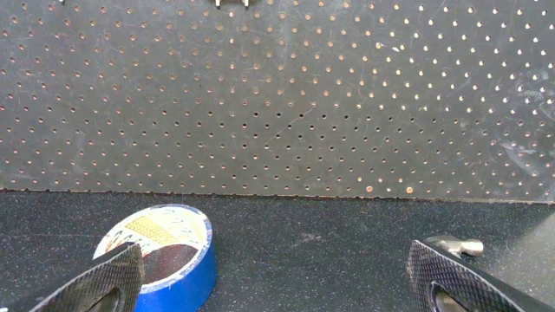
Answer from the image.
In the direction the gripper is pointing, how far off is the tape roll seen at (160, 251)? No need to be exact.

approximately 13 centimeters

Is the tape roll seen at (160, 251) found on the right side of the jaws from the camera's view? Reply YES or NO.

NO

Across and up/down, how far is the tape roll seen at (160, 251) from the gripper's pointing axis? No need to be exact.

left by 12 centimeters, down by 14 centimeters

